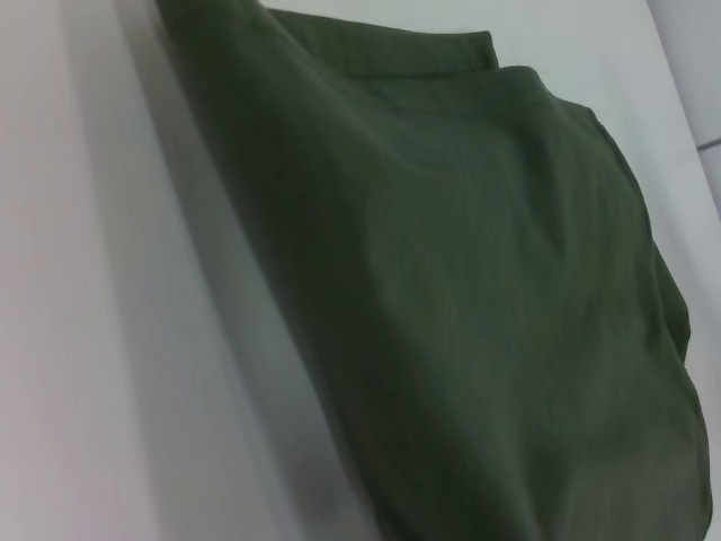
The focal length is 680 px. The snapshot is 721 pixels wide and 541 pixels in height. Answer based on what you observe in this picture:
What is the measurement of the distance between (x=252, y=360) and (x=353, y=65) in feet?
0.44

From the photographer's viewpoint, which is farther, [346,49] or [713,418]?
[713,418]

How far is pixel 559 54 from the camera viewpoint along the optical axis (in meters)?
0.46

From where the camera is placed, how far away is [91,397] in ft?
0.50

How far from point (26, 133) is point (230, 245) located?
0.195ft

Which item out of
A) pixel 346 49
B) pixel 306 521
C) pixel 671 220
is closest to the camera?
pixel 306 521

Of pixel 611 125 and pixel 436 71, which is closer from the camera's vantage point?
pixel 436 71

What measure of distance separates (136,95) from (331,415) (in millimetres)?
107

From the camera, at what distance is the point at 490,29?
1.269ft

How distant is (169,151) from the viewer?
190 mm

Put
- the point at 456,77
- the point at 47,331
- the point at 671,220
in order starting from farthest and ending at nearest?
1. the point at 671,220
2. the point at 456,77
3. the point at 47,331

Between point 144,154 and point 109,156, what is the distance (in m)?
0.01

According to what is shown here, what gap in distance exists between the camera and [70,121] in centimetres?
16.9

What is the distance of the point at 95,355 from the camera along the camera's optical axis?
156mm

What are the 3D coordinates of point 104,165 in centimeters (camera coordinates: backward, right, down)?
(-17.3, -6.2, -2.7)

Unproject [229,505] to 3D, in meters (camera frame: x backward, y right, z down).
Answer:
(-0.172, -0.031, 0.058)

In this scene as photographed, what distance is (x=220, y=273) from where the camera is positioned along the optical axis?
0.19 metres

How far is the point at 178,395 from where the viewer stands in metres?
0.17

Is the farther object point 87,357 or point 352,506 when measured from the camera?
point 352,506

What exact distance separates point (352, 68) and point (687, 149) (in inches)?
20.25

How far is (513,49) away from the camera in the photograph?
1.325ft

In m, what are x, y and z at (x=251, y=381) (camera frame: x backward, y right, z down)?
(-0.188, -0.028, 0.029)

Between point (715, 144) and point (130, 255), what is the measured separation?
2.210ft
